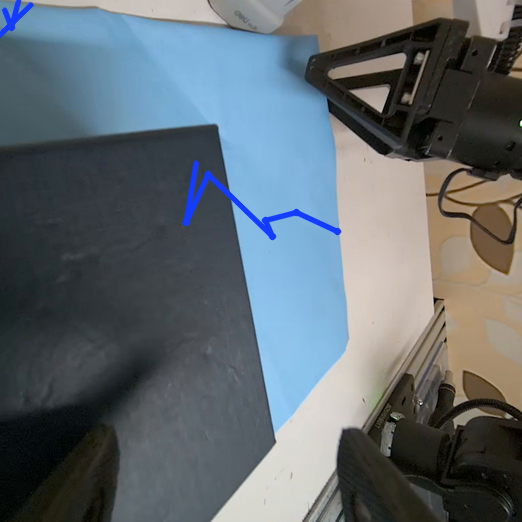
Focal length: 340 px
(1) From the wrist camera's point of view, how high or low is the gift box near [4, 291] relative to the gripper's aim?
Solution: 4.5 cm up
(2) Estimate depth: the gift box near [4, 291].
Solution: 7.9 cm
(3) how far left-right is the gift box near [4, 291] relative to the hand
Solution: 5.1 cm to the left
